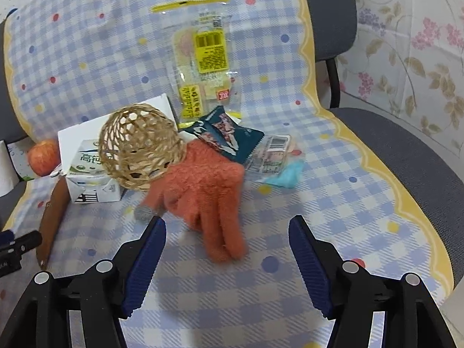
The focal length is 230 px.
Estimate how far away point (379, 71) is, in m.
0.397
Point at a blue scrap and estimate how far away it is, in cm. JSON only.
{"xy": [287, 177], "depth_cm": 24.9}
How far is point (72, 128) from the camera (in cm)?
33.4
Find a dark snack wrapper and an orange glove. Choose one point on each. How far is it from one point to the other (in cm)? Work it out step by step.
Dark snack wrapper: pixel (227, 136), depth ≈ 24.0 cm
Orange glove: pixel (205, 192), depth ≈ 19.7 cm
Gap in the image plane ≈ 5.7 cm
Depth gap = 24.0 − 19.7 = 4.3 cm
Total distance = √(gap in the image plane² + depth gap²) = √(5.7² + 4.3²) = 7.1 cm
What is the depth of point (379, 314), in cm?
11.9
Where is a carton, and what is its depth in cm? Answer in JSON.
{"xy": [92, 177], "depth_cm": 23.1}
